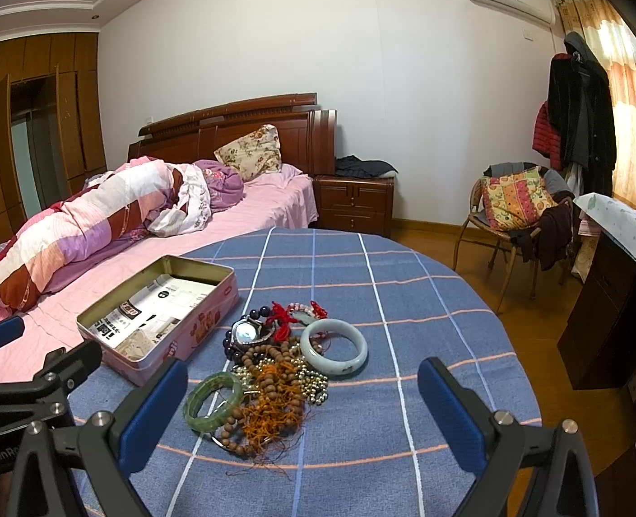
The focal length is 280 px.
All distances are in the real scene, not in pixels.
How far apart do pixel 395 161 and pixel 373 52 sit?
2.923 feet

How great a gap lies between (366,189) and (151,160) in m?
1.265

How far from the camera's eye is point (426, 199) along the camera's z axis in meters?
2.047

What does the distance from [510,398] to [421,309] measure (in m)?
0.173

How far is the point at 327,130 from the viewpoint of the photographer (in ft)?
5.819

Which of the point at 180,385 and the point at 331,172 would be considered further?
the point at 331,172

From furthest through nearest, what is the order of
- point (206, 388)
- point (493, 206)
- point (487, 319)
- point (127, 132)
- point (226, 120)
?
point (127, 132) > point (226, 120) > point (493, 206) > point (487, 319) > point (206, 388)

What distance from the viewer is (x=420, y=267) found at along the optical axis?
0.439 metres

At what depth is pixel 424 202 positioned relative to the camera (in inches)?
81.30

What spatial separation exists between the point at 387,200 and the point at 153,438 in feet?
5.878

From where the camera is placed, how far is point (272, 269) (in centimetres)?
45.3

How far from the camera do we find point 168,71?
6.213 feet

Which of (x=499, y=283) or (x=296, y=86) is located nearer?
(x=499, y=283)

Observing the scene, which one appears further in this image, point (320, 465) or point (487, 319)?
point (487, 319)

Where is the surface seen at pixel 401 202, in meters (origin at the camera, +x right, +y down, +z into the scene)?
(0.660, -0.446, 2.109)

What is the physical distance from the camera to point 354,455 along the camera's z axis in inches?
7.07

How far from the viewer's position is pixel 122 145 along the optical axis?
2.328 m

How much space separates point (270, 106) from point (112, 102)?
80.37 inches

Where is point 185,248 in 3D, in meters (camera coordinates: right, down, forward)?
(-0.471, -0.042, 0.910)

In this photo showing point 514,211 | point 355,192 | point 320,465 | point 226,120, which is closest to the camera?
point 320,465

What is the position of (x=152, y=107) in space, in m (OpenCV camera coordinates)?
(-1.582, -1.543, 2.083)

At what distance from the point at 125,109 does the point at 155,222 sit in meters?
2.304

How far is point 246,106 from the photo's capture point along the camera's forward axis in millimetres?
1862
